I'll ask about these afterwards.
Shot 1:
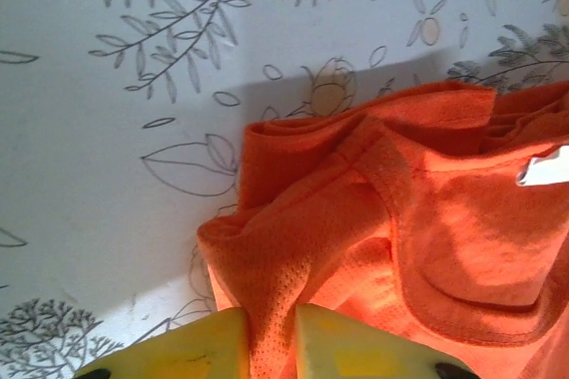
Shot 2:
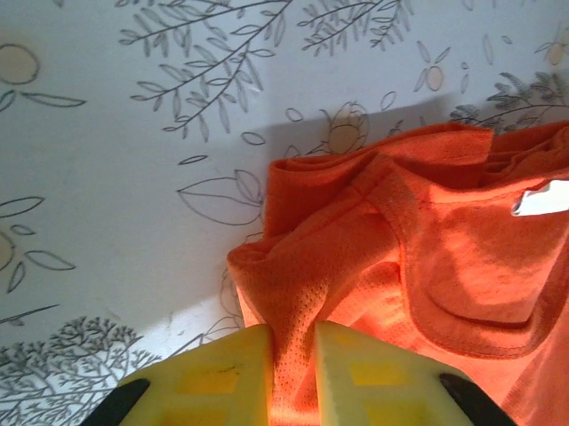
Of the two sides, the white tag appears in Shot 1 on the right.
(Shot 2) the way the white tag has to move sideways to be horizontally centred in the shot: left.
